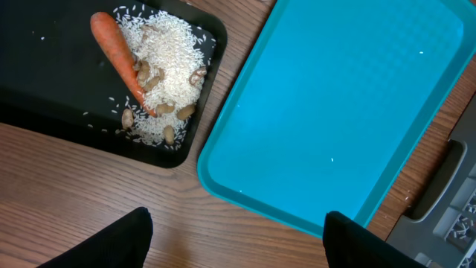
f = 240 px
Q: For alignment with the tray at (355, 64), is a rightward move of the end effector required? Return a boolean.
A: True
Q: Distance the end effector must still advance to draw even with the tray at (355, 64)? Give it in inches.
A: 11 in
